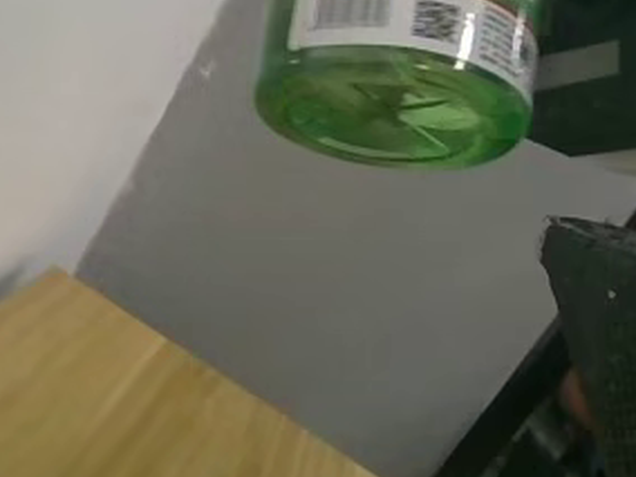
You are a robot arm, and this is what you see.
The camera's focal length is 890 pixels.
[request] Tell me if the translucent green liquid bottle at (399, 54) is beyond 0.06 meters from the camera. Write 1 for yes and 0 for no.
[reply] 1
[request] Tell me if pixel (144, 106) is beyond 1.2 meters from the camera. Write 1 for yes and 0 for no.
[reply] 0
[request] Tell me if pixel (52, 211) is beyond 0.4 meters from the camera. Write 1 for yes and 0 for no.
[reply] 1
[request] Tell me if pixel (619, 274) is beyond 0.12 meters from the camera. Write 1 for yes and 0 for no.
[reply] 0
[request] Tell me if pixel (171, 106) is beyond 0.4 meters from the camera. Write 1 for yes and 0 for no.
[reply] 1
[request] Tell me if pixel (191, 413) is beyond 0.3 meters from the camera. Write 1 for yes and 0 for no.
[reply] 1
